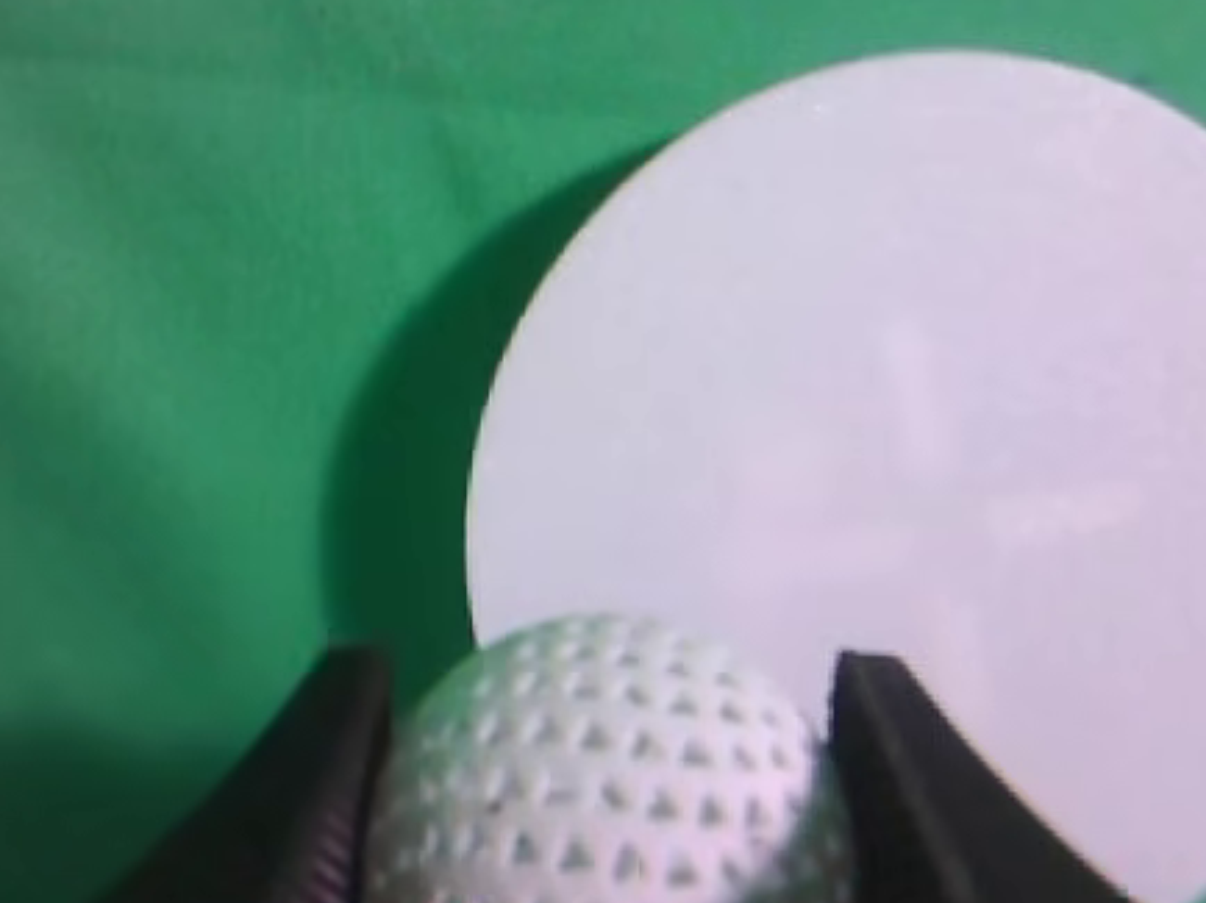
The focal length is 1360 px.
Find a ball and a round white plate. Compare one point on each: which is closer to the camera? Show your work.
Ball: pixel (609, 854), depth ≈ 8.8 cm
Round white plate: pixel (985, 420), depth ≈ 17.8 cm
Depths: 8.8 < 17.8
Closer: ball
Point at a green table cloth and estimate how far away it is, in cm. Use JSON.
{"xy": [37, 282], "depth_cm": 20.0}
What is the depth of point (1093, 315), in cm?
17.6
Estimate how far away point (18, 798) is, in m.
0.20
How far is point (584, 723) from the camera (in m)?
0.09
